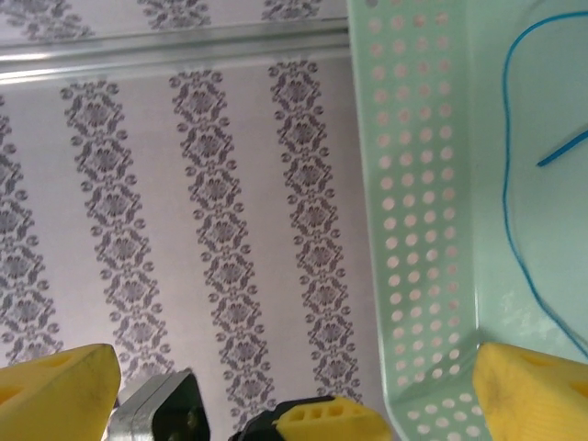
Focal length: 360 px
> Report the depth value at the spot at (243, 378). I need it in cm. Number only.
53.3
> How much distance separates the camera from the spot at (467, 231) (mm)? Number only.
270
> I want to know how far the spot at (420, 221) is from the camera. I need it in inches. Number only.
10.4
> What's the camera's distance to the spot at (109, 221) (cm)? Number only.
48.0
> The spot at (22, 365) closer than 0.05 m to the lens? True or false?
false
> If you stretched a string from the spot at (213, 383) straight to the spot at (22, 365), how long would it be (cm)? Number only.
49.4
